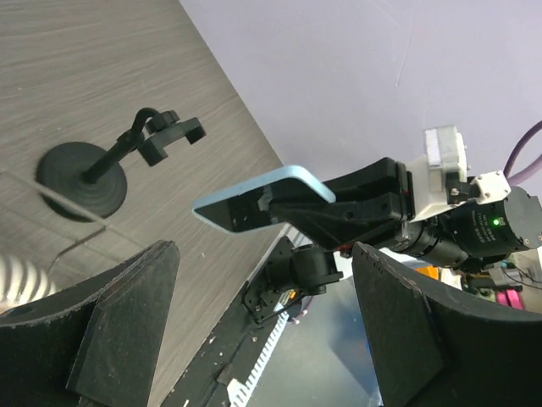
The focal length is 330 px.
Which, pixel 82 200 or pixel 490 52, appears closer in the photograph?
pixel 82 200

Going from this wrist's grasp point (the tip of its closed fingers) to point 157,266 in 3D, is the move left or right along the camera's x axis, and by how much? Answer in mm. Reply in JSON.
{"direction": "left", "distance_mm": 38}

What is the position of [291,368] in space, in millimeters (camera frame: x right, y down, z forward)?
(38, 313, 636)

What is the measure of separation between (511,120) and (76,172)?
2.459ft

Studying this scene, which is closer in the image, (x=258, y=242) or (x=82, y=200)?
(x=82, y=200)

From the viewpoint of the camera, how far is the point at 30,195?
40.0cm

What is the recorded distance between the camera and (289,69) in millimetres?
739

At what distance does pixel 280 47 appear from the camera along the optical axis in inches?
28.35

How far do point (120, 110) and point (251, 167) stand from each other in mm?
294

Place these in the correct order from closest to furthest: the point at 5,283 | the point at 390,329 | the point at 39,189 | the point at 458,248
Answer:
the point at 390,329, the point at 5,283, the point at 458,248, the point at 39,189

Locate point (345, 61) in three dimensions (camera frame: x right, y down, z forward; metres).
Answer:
(0.152, -0.297, 0.684)

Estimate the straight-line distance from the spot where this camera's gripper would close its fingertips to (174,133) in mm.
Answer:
211

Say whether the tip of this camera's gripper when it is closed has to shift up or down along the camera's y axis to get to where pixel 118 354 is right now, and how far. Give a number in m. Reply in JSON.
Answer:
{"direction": "down", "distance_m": 0.022}

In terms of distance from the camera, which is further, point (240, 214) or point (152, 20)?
point (152, 20)

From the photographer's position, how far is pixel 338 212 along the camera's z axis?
30.4 centimetres

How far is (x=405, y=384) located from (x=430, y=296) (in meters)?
0.03

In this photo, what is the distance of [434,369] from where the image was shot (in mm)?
76

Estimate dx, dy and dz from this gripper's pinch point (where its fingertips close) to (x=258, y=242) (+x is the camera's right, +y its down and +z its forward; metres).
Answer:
(-0.023, 0.057, 0.528)

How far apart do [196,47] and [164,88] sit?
167 mm

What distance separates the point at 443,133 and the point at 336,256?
0.36 meters

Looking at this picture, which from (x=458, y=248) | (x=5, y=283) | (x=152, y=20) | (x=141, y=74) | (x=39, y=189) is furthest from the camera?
(x=152, y=20)

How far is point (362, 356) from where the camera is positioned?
0.83 m

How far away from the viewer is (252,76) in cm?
78.0

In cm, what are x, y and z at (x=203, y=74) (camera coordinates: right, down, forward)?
(-14.6, -28.0, 70.8)

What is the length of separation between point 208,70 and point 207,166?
237 millimetres

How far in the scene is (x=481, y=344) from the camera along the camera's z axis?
0.06 metres

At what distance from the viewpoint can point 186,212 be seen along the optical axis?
0.57 meters
